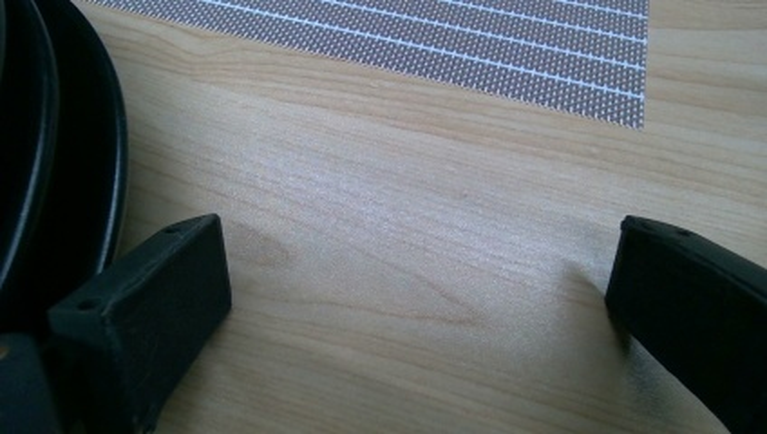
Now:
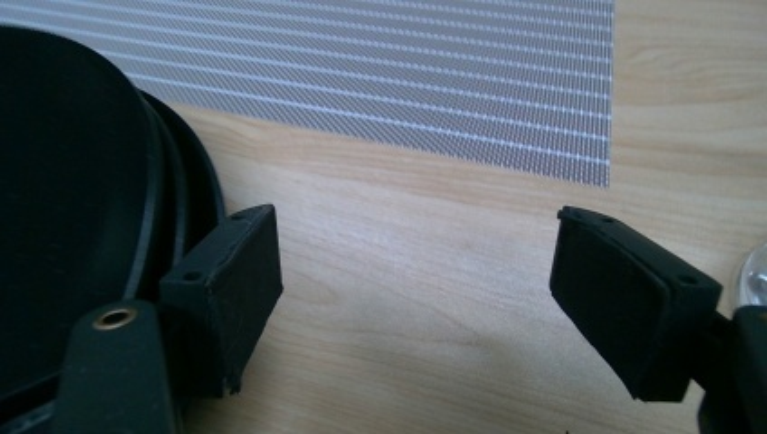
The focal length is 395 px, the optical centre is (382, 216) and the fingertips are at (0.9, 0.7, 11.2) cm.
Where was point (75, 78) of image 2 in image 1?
out of view
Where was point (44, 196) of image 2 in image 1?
out of view
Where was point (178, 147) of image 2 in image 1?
[57, 60]
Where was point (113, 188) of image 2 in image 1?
out of view
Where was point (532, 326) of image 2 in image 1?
[543, 300]
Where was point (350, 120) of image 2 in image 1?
[317, 32]
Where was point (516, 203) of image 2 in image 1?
[526, 143]
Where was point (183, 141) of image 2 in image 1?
[81, 51]
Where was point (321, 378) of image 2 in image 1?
[262, 365]
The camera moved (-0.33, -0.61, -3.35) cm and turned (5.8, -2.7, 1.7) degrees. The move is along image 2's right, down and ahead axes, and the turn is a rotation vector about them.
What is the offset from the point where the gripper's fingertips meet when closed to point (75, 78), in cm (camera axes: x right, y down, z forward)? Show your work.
Match in image 1: out of view, so can't triangulate
Depth by eye ≈ 14.1 cm
Right of the camera ≈ -11.1 cm
Down from the camera ≈ -5.0 cm
Offset = (right, down, depth) − fingertips = (-11.1, -5.0, 14.1) − (0.9, 0.7, 11.2) = (-12.0, -5.7, 2.9) cm
Would closing now pinch that exact spot? no
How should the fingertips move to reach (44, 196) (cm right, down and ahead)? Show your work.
Match in image 1: out of view, so can't triangulate
Depth by eye ≈ 13.3 cm
Right of the camera = (x − centre x) × depth / focal length = (44 − 382) × 13.3 / 395 = -11.4 cm
Down from the camera = (y − centre y) × depth / focal length = (196 − 216) × 13.3 / 395 = -0.7 cm
Offset = (right, down, depth) − fingertips = (-11.4, -0.7, 13.3) − (0.9, 0.7, 11.2) = (-12.3, -1.4, 2.1) cm
Would closing now pinch that exact spot? no
